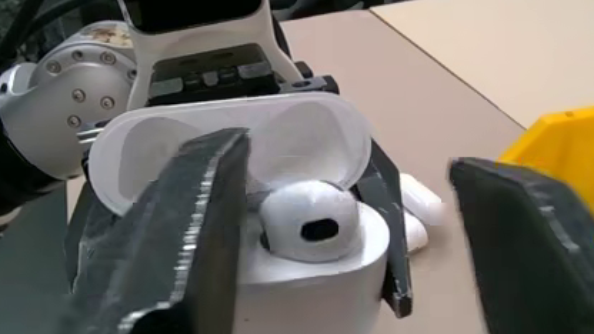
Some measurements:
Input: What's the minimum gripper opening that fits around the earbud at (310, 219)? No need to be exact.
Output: Around 2 cm, I'd say.
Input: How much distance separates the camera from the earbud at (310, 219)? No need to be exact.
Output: That's 10 cm.
